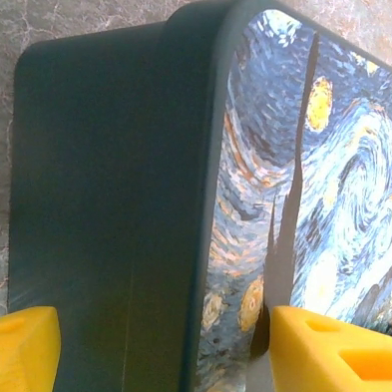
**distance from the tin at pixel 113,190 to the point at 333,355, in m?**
0.051m

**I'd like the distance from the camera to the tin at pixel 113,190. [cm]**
8.1cm

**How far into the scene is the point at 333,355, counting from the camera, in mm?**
71mm

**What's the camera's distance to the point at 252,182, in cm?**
7.6cm

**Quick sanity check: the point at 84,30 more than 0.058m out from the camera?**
yes

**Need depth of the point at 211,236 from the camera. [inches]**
2.7in

